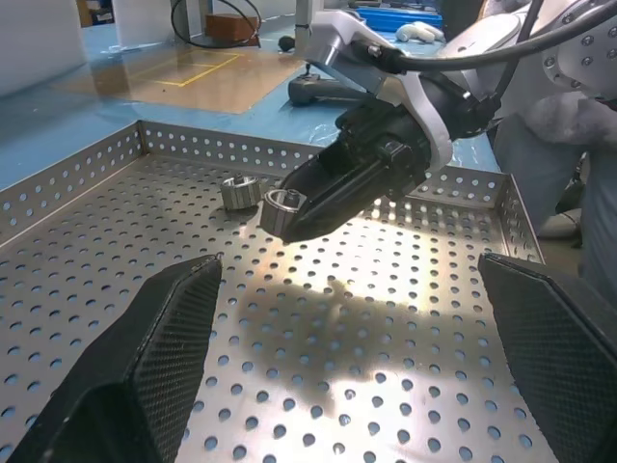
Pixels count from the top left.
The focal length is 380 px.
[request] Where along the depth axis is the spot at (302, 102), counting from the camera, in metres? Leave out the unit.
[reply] 0.602
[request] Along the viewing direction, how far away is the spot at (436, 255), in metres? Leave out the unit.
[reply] 0.292
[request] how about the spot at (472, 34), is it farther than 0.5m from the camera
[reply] no
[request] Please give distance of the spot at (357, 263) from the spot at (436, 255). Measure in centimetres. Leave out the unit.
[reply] 6.3
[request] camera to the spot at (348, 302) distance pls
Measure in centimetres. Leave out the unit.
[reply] 25.2
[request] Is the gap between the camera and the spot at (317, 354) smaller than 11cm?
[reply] no
